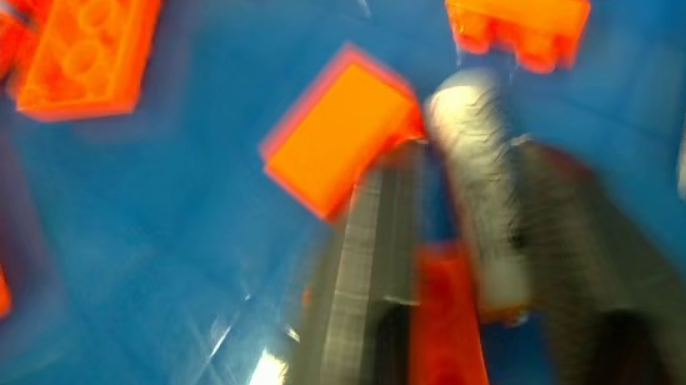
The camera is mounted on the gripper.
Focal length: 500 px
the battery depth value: 0.10 m.
